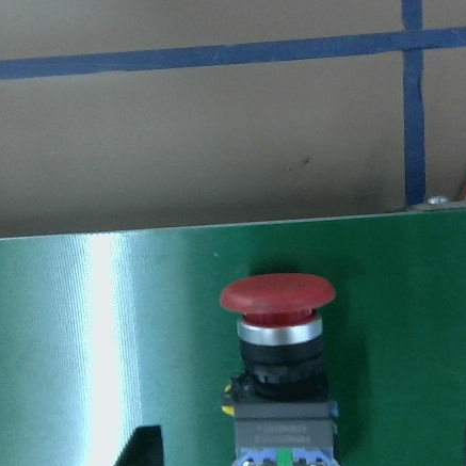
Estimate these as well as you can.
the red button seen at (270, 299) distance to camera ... 17.0 centimetres.
